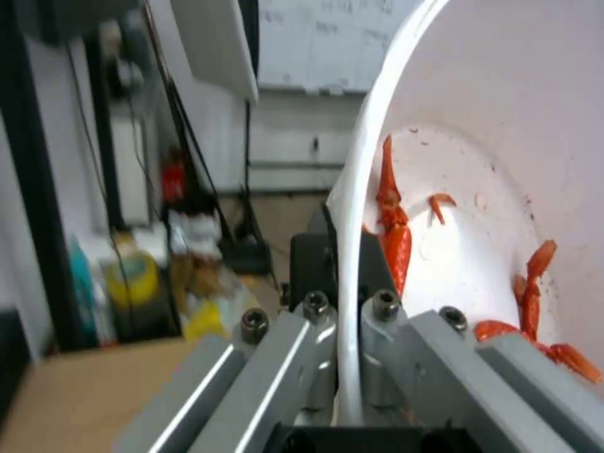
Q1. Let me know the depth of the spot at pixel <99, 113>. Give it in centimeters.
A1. approx. 99.3 cm

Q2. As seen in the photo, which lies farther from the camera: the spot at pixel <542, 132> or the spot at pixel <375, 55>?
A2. the spot at pixel <375, 55>

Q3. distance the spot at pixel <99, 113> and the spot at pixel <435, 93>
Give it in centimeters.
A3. approx. 110.8 cm

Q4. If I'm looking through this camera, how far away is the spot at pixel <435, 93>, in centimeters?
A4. approx. 20.7 cm

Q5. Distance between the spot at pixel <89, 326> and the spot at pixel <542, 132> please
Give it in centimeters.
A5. approx. 95.5 cm

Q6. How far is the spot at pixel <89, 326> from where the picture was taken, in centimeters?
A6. approx. 79.0 cm

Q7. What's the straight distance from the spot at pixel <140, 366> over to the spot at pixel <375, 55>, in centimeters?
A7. approx. 268.3 cm

